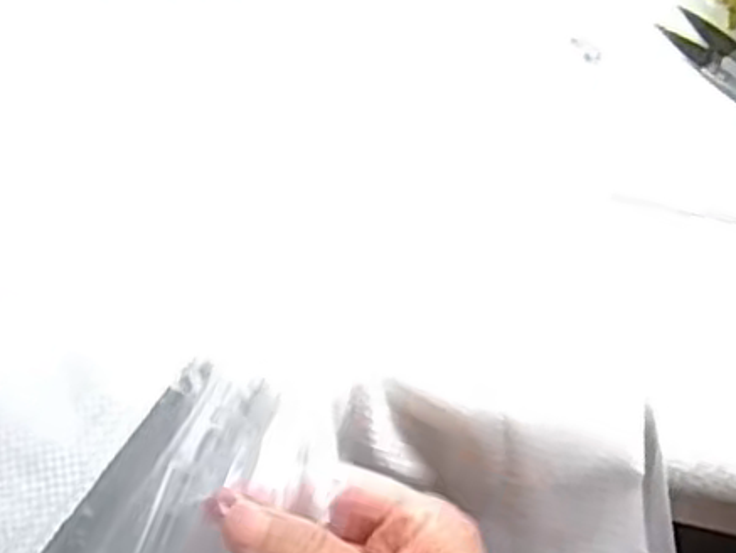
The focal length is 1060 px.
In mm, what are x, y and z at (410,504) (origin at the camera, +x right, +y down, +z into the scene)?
(13, 71, 325)

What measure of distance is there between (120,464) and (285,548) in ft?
0.266

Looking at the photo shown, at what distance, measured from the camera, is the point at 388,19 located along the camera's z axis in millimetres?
433

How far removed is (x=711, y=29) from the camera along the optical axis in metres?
0.437

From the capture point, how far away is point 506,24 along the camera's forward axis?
0.437 m

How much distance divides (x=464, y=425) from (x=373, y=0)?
18.0 centimetres

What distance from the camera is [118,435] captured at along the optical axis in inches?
14.15

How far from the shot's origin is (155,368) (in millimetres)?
367

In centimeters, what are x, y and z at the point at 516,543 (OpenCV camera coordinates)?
(5.2, 9.4, 36.6)

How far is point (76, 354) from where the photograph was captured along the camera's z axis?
1.193 feet

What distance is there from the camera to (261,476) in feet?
1.082

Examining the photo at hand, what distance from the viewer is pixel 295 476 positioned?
1.095 ft

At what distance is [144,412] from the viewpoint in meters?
0.363

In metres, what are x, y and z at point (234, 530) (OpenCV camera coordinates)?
(-0.038, 0.073, 0.309)
